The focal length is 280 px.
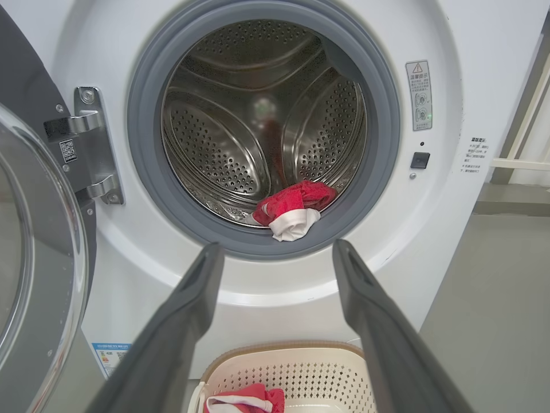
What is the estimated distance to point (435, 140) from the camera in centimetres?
36.0

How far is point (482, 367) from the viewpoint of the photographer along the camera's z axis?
23.46 inches

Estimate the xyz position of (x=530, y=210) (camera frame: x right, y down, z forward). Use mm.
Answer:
(1301, 16, 1321)

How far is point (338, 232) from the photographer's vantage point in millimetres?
412

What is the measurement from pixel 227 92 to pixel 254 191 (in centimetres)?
25.2

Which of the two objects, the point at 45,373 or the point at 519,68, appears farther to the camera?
the point at 519,68

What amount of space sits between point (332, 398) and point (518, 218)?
4.538ft

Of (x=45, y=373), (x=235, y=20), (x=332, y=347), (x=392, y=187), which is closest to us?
(x=45, y=373)

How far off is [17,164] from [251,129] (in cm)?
54.3

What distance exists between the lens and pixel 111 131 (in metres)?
0.339

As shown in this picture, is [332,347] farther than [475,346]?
No

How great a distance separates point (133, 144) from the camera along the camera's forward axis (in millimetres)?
345

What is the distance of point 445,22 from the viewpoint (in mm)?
288

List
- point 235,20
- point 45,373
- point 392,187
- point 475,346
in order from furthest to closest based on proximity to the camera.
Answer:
point 475,346 > point 392,187 > point 235,20 > point 45,373

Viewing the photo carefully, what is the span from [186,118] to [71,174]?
44.7 cm

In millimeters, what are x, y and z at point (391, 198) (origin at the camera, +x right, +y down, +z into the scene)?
(168, -11, 397)

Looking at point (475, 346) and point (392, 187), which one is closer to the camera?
point (392, 187)

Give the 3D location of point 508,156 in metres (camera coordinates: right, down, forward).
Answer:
(1.252, -0.272, 1.418)

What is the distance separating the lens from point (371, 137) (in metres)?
0.377

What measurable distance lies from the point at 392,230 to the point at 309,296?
0.553 feet

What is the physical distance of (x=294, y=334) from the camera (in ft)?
1.590

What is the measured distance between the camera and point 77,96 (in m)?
0.315

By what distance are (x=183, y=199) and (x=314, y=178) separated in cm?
42.7
